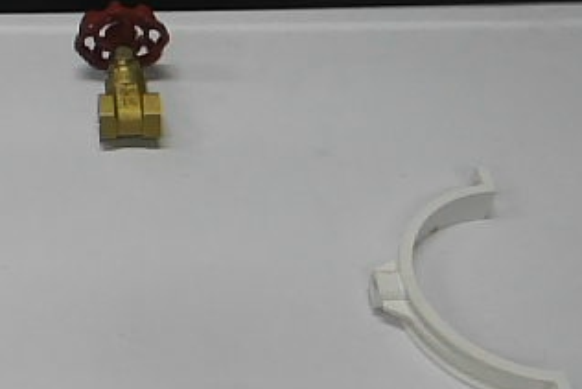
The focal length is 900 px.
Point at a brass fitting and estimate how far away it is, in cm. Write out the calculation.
Pixel: (129, 113)
Edges: (100, 94), (159, 94)
Size in pixels = 159 - 100 = 59 px
Real size ≈ 3.2 cm
Distance from the camera = focal length * real size / size in pixels = 900 * 3.2 / 59 = 48.8 cm
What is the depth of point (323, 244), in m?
0.458
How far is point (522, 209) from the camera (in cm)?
48.0
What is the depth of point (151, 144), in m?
0.496
